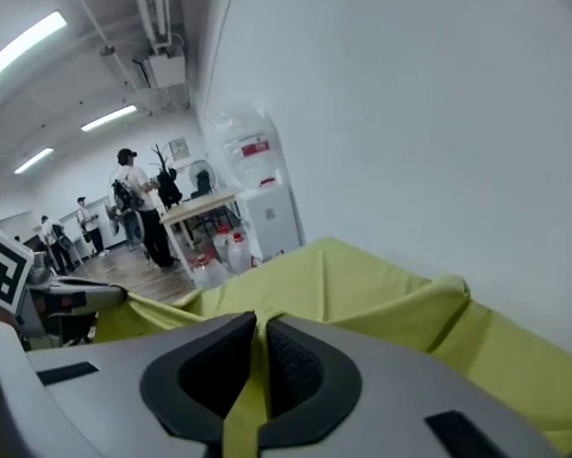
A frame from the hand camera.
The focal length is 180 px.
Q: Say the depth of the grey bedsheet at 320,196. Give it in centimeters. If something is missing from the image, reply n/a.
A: n/a
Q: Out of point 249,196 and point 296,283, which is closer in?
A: Point 296,283, by the look of it.
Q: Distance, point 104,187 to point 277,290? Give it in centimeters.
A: About 531.2 cm.
